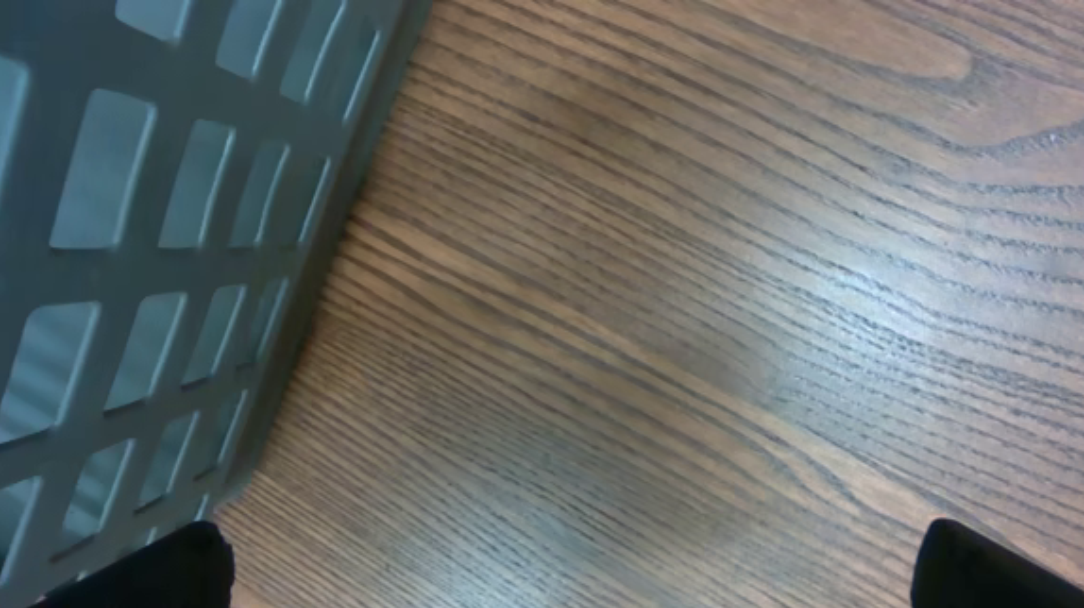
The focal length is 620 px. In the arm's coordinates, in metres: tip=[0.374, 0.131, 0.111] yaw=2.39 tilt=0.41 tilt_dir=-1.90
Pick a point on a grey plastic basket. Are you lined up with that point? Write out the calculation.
Grey plastic basket: at (165, 121)
Where the gripper would land: (613, 413)
Gap right in the picture ~ -0.071 m
Gap up in the picture ~ 0.072 m
Picture right, in the arm's axes = (cos(yaw), sin(yaw)) = (cos(2.39), sin(2.39)) = (-0.731, 0.683)
Picture up, in the arm's axes = (-sin(yaw), cos(yaw)) = (-0.683, -0.731)
Move = gap right * picture right + gap up * picture up = -0.071 * (-0.731, 0.683) + 0.072 * (-0.683, -0.731) = (0.003, -0.101) m
Target = tip + move = (0.374, 0.131) + (0.003, -0.101) = (0.377, 0.030) m
Length of the move = sqrt(0.003**2 + (-0.101)**2) = 0.101 m
Lined up (within 0.02 m)? 0.101 >= 0.02, so no
